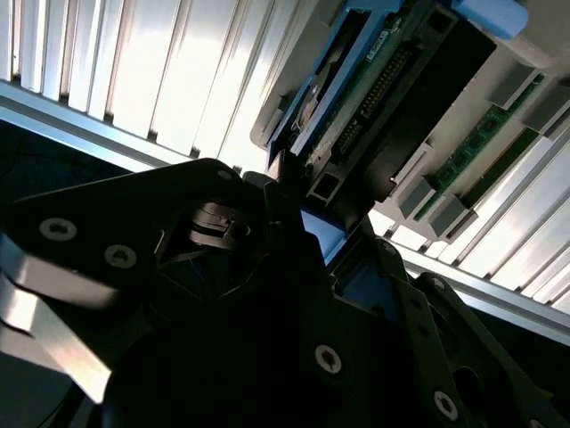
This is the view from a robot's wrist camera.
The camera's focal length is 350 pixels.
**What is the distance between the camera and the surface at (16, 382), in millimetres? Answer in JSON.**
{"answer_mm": 1197}

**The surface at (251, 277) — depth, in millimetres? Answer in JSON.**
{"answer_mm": 97}

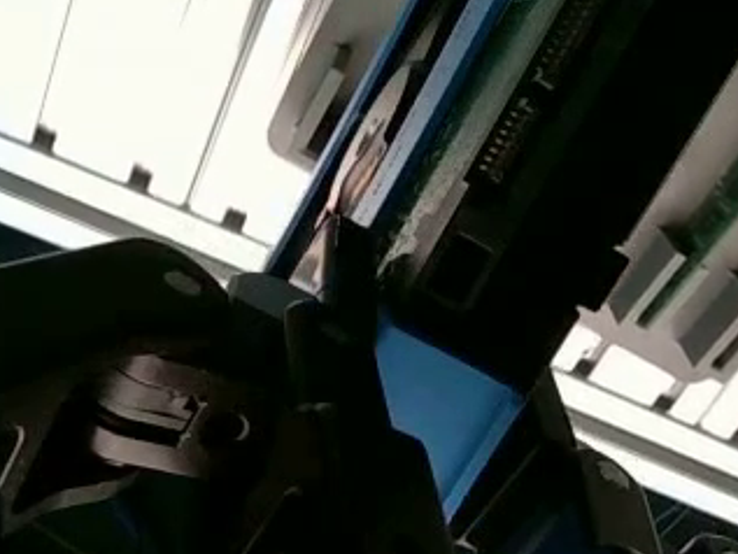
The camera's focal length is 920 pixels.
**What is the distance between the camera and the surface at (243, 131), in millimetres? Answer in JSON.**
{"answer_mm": 362}

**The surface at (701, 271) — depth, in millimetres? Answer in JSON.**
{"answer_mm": 344}

